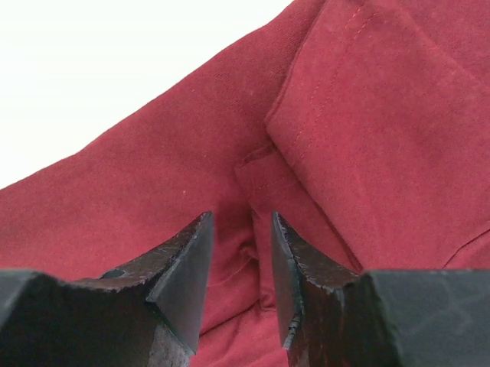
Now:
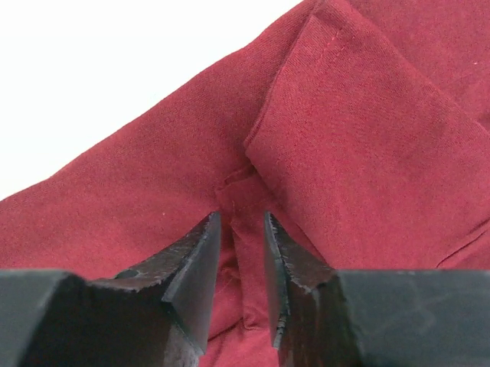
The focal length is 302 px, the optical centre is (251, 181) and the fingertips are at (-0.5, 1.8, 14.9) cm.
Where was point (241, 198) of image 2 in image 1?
[260, 176]
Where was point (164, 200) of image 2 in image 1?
[185, 178]
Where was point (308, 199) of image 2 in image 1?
[328, 176]
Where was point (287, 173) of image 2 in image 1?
[307, 149]
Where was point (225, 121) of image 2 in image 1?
[247, 98]
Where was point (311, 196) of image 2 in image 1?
[331, 173]
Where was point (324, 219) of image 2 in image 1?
[343, 196]
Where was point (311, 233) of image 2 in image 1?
[330, 211]
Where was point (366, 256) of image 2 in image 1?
[384, 237]
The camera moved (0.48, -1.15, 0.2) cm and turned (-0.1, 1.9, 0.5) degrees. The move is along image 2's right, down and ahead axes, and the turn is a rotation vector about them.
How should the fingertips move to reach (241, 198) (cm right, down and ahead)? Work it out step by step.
Match in image 1: (260, 176)
Lens distortion: small
Without the rotation = (260, 176) rotated by (0.1, -1.9, -0.5) degrees = (250, 175)
Disparity in y = 175 − 198 = -23 px
Pixels from centre = 175 − 181 = -6 px
Depth = (focal length × move down − pixels from centre × move ahead) ÷ disparity = (302 × (-1.15) − (-6) × 0.2) ÷ (-23) = (-347.3 − (-1.2)) ÷ (-23) = -346.1 ÷ (-23) = 15.0 cm
Right of the camera = (x − centre x) × depth ÷ focal length = (241 − 251) × 15.0 ÷ 302 = -0.5 cm
Down from the camera = (y − centre y) × depth ÷ focal length = (198 − 181) × 15.0 ÷ 302 = 0.8 cm
Offset = (right, down, depth) − fingertips = (-0.5, 0.8, 15.0) − (-0.5, 1.8, 14.9) = (0.0, -1.0, 0.1) cm
Between the fingers? maybe
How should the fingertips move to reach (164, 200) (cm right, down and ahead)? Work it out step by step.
Match in image 1: (185, 178)
Lens distortion: small
Without the rotation = (185, 178) rotated by (0.1, -1.9, -0.5) degrees = (174, 178)
Disparity in y = 178 − 200 = -22 px
Pixels from centre = 178 − 181 = -3 px
Depth = (focal length × move down − pixels from centre × move ahead) ÷ disparity = (302 × (-1.15) − (-3) × 0.2) ÷ (-22) = (-347.3 − (-0.6)) ÷ (-22) = -346.7 ÷ (-22) = 15.8 cm
Right of the camera = (x − centre x) × depth ÷ focal length = (164 − 251) × 15.8 ÷ 302 = -4.6 cm
Down from the camera = (y − centre y) × depth ÷ focal length = (200 − 181) × 15.8 ÷ 302 = 1.0 cm
Offset = (right, down, depth) − fingertips = (-4.6, 1.0, 15.8) − (-0.5, 1.8, 14.9) = (-4.1, -0.8, 0.9) cm
Between the fingers? maybe
